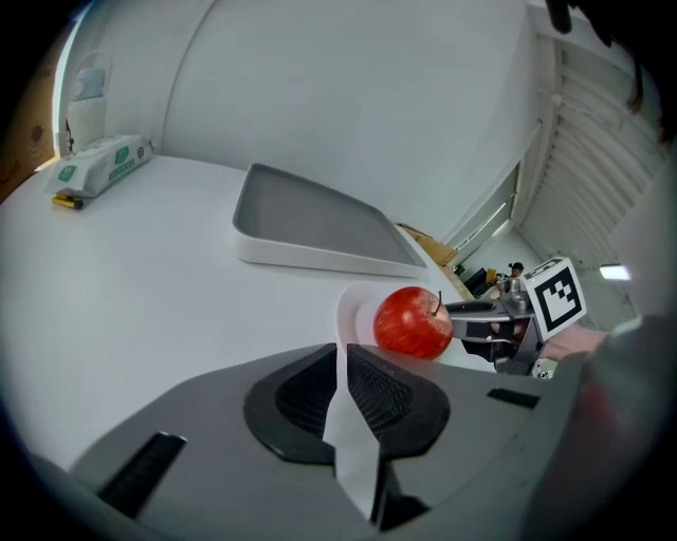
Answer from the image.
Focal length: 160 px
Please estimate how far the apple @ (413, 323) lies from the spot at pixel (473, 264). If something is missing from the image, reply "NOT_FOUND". 5.101 metres
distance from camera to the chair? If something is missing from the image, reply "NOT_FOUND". NOT_FOUND
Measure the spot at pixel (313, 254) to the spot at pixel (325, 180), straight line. 0.450 metres
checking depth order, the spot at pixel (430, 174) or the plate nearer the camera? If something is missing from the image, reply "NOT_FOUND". the plate
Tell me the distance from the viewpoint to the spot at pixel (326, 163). 0.470 metres
